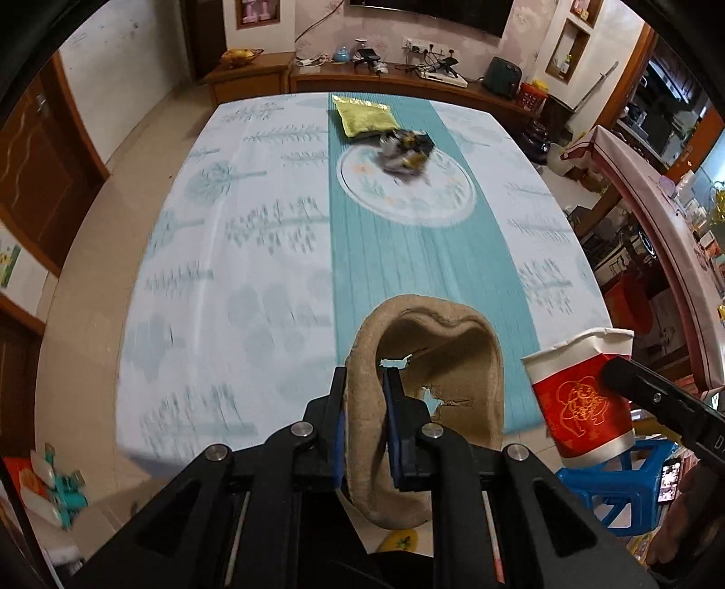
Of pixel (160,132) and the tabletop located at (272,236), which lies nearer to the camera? The tabletop located at (272,236)
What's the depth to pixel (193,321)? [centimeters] 24.2 centimeters
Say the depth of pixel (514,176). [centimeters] 39.8 centimeters
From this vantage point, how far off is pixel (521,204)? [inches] 14.4 inches
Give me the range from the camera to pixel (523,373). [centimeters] 25.2 centimeters
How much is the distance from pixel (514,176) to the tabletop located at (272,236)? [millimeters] 411 millimeters
